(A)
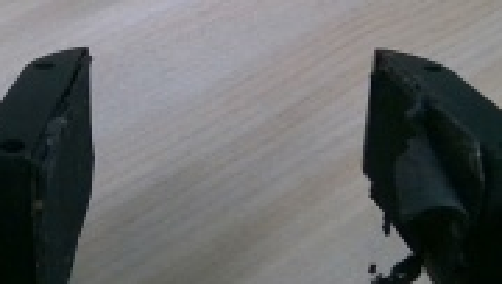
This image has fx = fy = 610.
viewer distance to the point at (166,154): 13.4 cm.
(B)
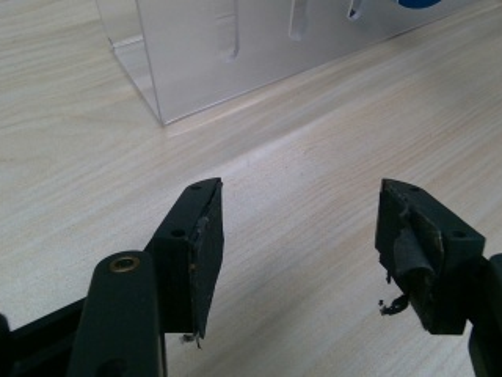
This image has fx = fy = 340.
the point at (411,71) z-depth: 20.9 cm.
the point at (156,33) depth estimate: 12.5 cm.
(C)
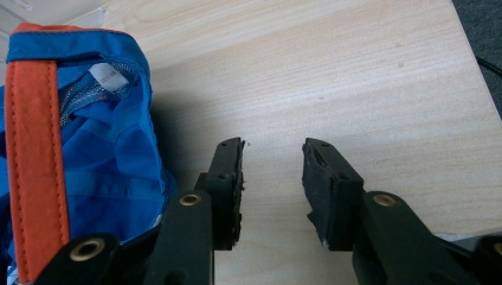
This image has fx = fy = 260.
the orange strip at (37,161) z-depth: 10.2 cm.
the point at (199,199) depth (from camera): 7.0 cm.
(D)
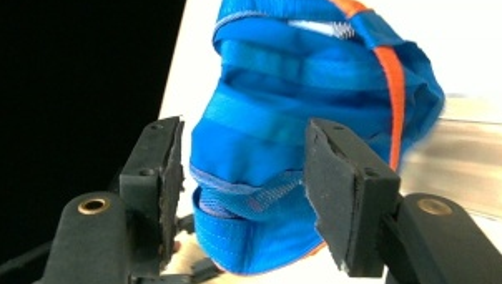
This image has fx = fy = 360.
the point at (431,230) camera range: 6.6 cm.
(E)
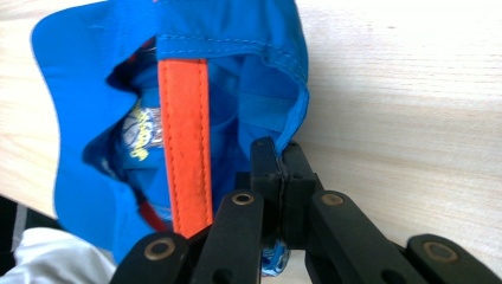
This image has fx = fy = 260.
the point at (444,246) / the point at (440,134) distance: 8.6 cm.
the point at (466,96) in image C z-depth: 11.2 cm.
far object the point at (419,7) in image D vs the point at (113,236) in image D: The point at (419,7) in image D.
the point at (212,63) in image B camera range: 15.2 cm.
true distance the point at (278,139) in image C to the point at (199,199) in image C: 7.8 cm.
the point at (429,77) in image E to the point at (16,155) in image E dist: 38.2 cm.
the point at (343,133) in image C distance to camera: 12.8 cm.
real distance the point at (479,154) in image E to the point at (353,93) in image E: 6.2 cm.
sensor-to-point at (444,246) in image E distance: 5.5 cm.
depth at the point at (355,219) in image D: 7.8 cm.
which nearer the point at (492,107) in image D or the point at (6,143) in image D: The point at (492,107) in image D.
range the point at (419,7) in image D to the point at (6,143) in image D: 113.2 cm.
